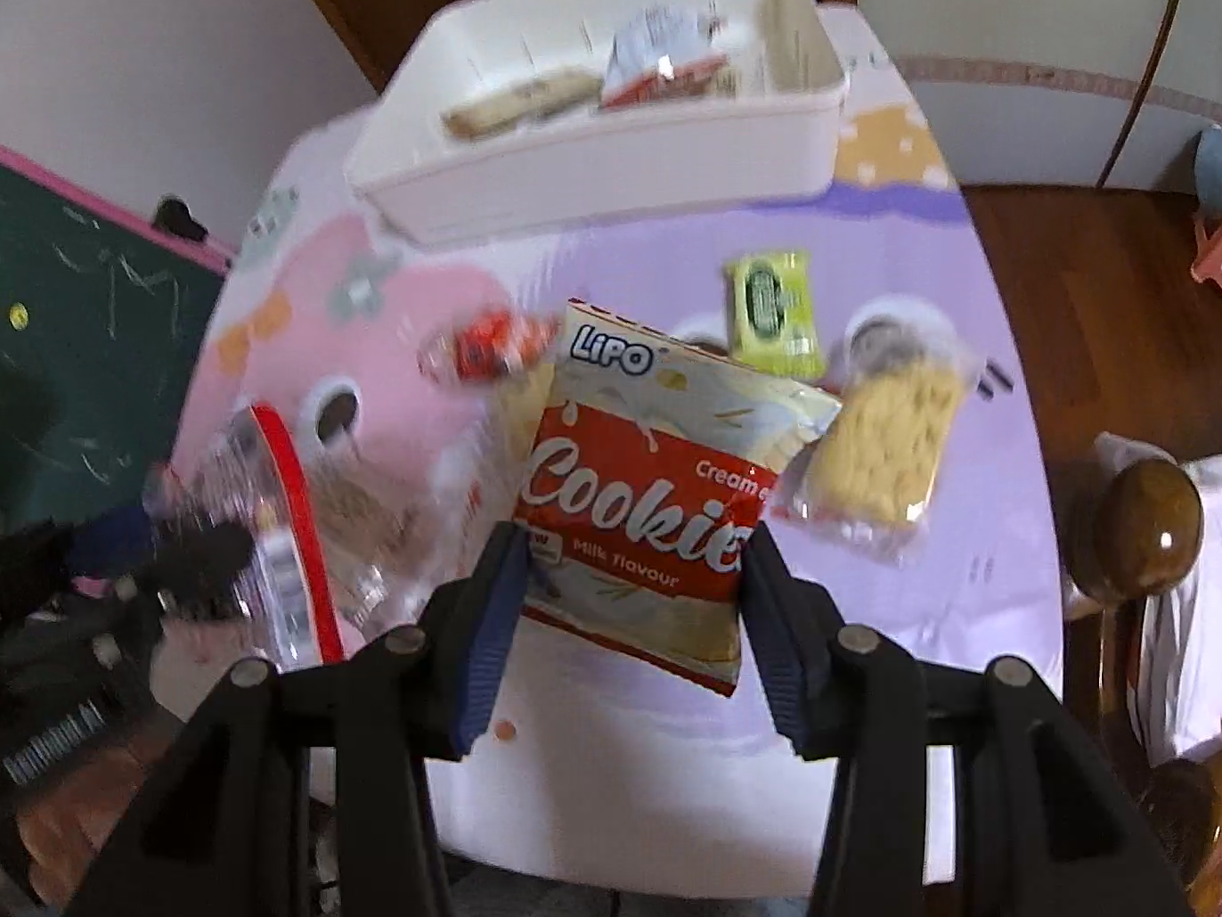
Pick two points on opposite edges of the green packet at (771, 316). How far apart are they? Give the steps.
Actual size ≈ 4.2 cm
Opposite edges: (730, 319), (812, 314)
Size in the image = √((812 - 730)² + (319 - 314)²) = 82 px
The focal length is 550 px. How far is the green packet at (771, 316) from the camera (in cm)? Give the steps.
Distance from the camera = focal length × actual size / size in the image = 550 × 4.2 / 82 = 28.2 cm
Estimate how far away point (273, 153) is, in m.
1.047
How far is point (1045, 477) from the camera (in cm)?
21.4
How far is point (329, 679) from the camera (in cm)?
6.9
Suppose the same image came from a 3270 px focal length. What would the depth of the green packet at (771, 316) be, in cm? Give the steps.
Distance from the camera = focal length × actual size / size in the image = 3270 × 4.2 / 82 = 167.5 cm
